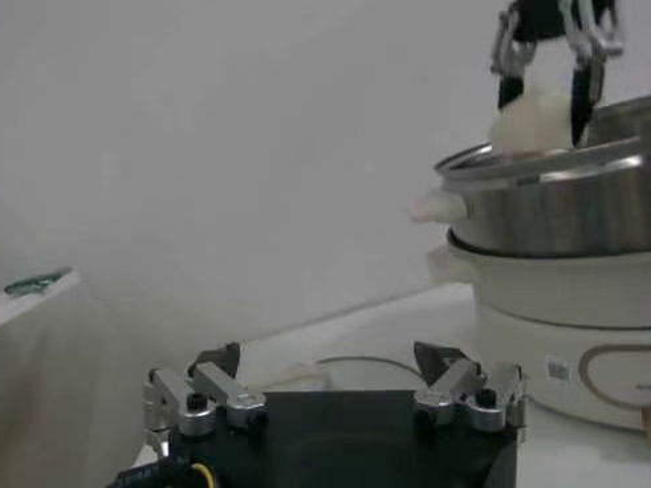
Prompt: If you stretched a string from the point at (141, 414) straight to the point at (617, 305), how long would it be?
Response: About 758 mm, straight-line.

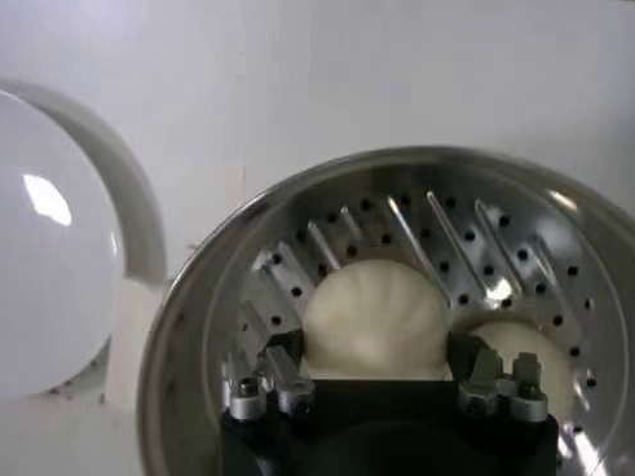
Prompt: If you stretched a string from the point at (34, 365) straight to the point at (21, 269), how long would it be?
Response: About 105 mm, straight-line.

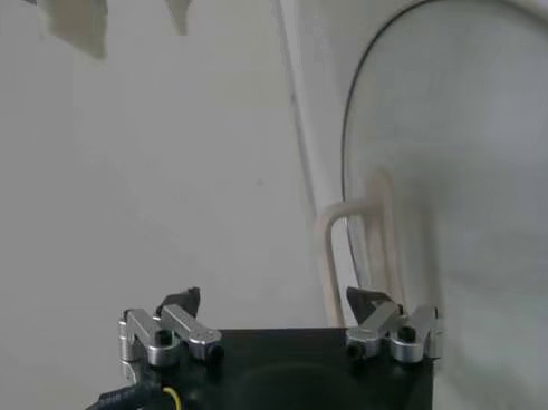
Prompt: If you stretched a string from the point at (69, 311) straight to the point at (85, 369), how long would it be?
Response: About 91 mm, straight-line.

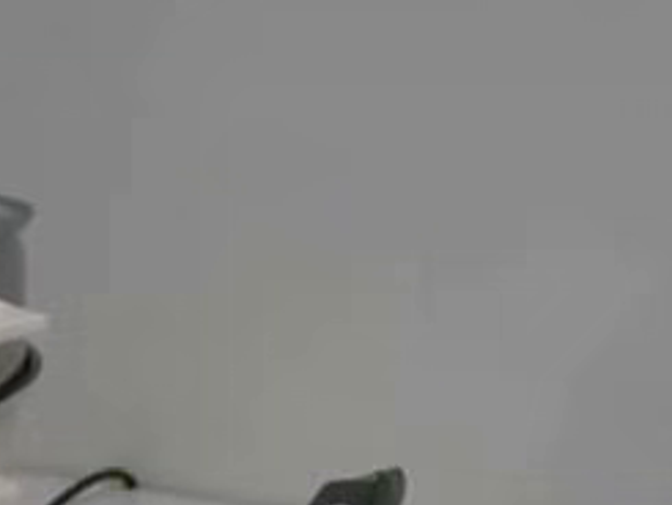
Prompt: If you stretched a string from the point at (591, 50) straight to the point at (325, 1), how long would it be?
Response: About 178 mm, straight-line.

